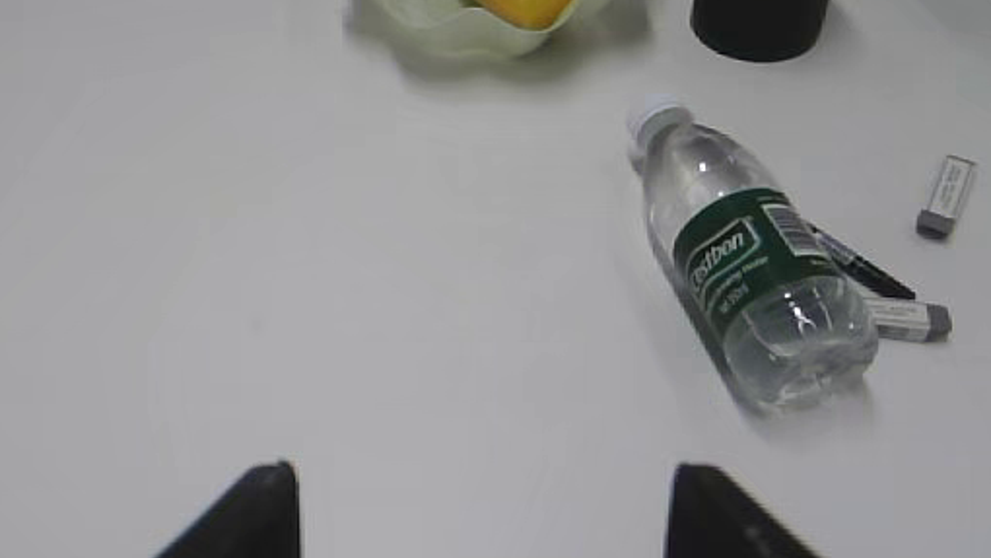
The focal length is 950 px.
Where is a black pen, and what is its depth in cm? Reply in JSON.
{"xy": [888, 282], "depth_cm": 45.1}
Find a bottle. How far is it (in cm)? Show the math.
Location: (789, 319)
Edges: (677, 283), (796, 212)
Size in pixels = sqrt((796 - 677)**2 + (283 - 212)**2) = 139 px
True size ~ 5.9 cm
Distance from the camera = focal length * true size / size in pixels = 950 * 5.9 / 139 = 40.3 cm
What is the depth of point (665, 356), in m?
0.433
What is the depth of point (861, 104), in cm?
54.5
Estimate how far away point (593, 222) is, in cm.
49.0
